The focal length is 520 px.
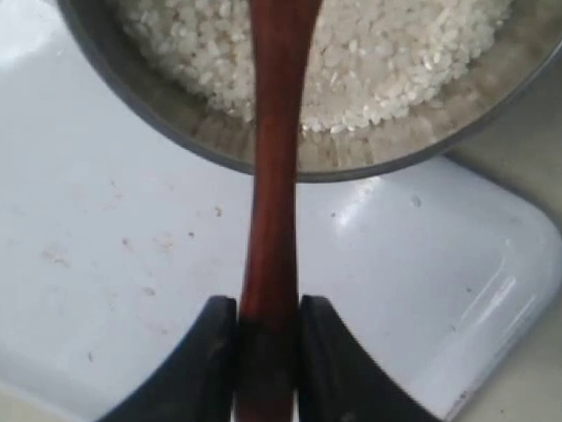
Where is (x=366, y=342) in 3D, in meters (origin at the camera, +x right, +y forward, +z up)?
(0.038, 0.231, -0.058)

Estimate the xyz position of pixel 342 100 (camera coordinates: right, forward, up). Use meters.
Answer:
(0.018, 0.153, 0.033)

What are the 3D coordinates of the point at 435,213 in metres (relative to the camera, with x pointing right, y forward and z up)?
(0.061, 0.206, -0.001)

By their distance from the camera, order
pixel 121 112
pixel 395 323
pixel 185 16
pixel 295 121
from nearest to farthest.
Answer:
1. pixel 295 121
2. pixel 185 16
3. pixel 121 112
4. pixel 395 323

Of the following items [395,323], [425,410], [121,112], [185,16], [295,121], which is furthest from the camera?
[395,323]

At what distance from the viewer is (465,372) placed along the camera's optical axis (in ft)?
0.731

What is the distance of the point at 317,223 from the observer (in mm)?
212

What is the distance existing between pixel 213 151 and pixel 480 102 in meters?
0.072

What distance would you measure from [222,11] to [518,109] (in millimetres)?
113

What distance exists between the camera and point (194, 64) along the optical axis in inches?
5.97

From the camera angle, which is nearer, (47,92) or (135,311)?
(47,92)

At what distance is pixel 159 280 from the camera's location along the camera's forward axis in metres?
0.229

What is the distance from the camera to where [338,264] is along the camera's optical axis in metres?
0.218

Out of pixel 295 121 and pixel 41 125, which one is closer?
pixel 295 121

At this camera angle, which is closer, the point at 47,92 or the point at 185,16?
the point at 185,16

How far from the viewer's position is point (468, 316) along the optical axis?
220 mm

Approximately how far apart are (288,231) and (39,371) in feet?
0.687

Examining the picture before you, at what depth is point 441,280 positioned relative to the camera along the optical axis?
0.217 m

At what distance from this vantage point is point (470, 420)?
0.243m

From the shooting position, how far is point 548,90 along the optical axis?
0.187 m

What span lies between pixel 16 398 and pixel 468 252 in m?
0.232

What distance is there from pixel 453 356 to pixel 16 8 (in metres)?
0.223

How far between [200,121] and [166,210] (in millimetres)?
73
